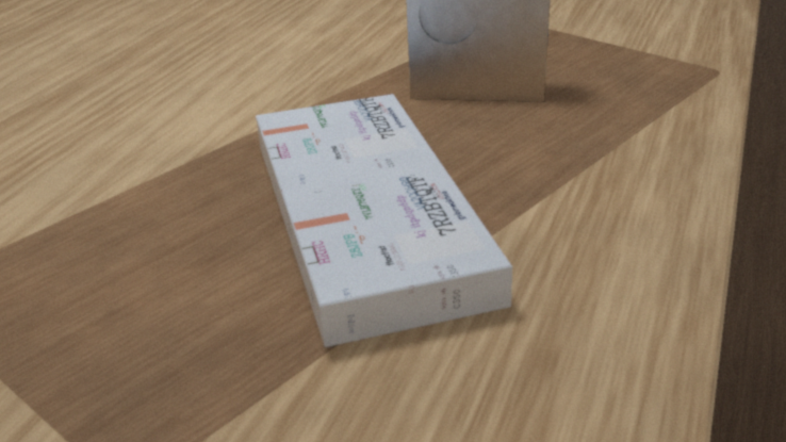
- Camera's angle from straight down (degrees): 58
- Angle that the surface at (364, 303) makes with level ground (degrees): 89
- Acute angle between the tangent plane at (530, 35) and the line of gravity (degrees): 0
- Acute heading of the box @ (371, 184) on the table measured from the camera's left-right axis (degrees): 75
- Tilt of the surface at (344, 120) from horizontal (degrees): 0
